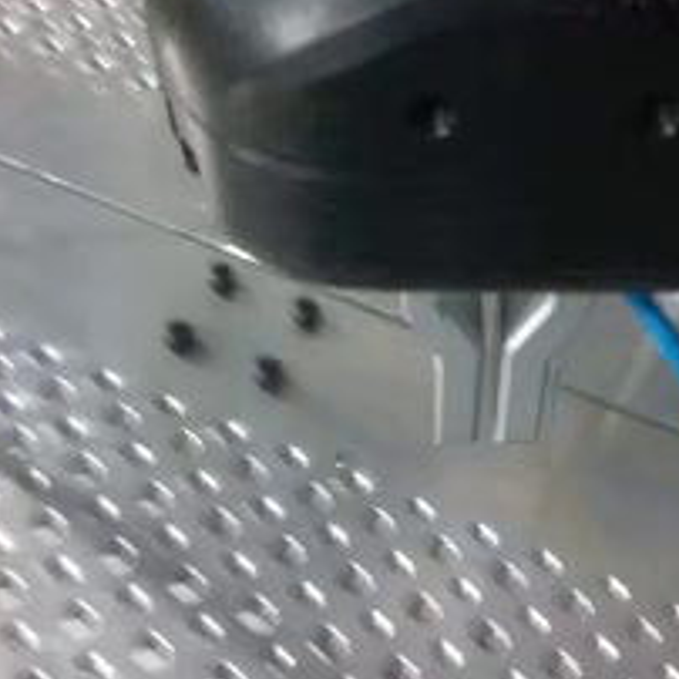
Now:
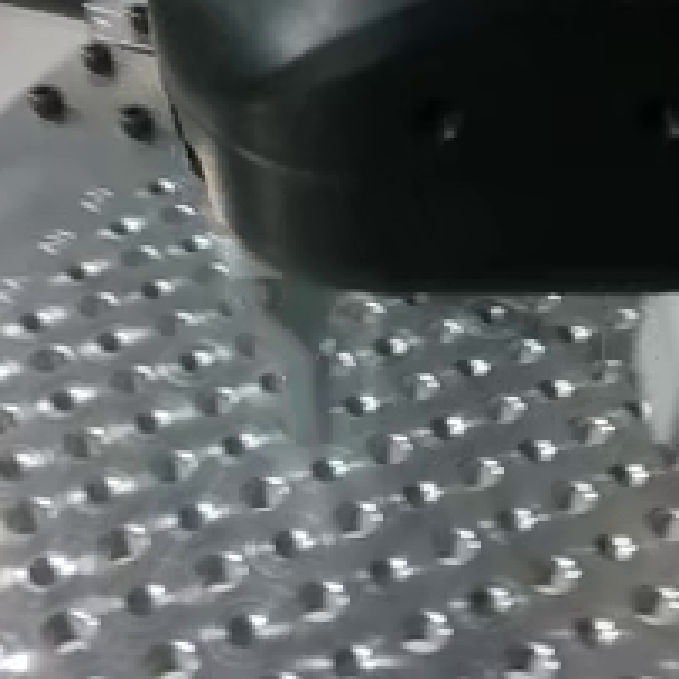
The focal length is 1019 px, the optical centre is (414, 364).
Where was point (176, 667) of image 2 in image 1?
out of view
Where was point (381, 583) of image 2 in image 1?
out of view
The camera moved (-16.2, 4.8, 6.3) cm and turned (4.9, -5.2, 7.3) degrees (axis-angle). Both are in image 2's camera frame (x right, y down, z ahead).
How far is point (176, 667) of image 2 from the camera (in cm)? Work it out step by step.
In image 1: out of view, so can't triangulate
Estimated depth ≈ 18.1 cm
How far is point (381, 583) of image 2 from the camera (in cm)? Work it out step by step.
In image 1: out of view, so can't triangulate
Estimated depth ≈ 19.5 cm
